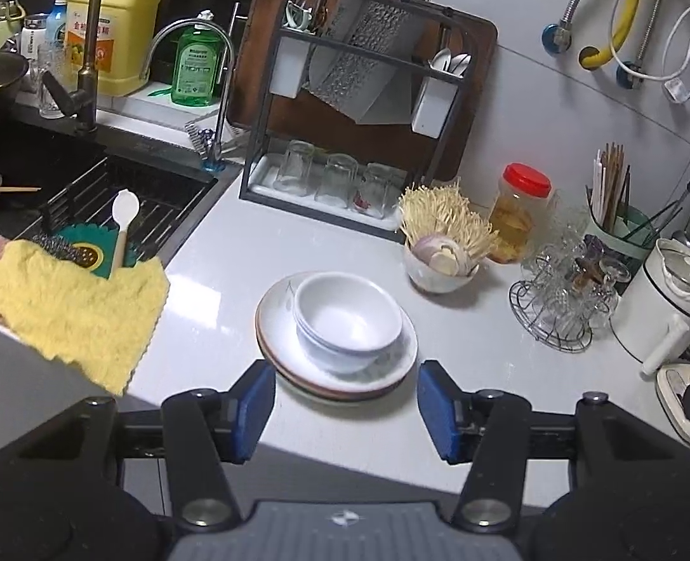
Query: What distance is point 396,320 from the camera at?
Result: Around 52.9 centimeters.
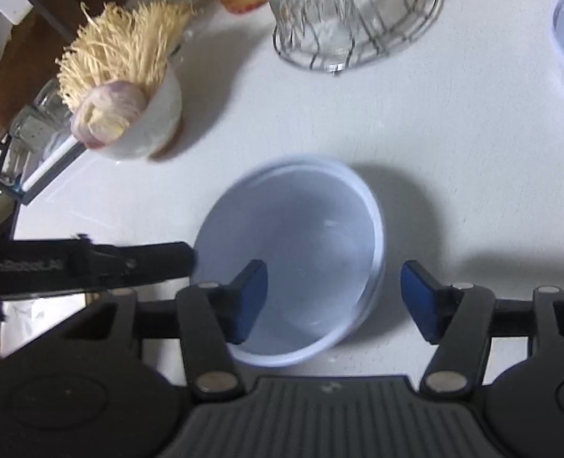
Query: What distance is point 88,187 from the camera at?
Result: Around 44.0 centimeters.
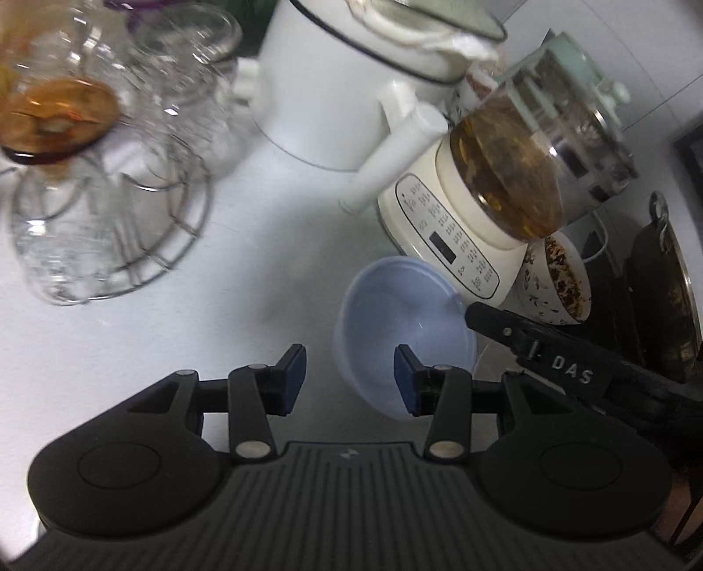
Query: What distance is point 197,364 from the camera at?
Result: Around 19.1 centimeters.
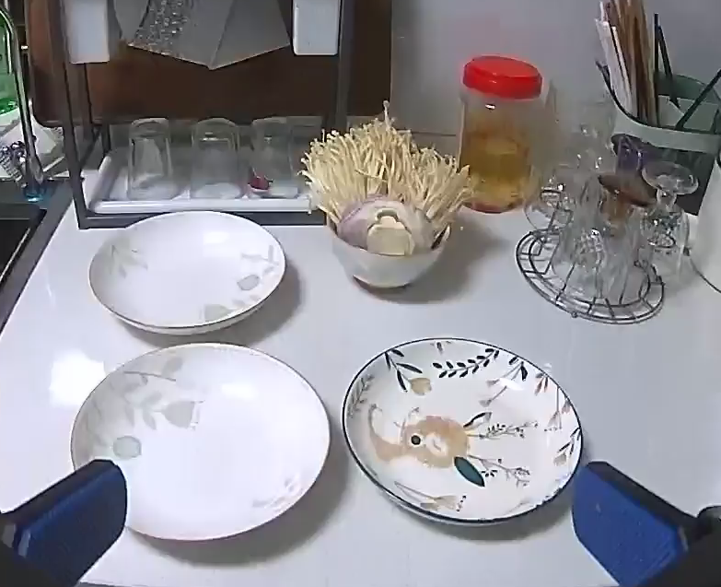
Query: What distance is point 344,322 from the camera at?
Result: Around 63.4 centimeters.
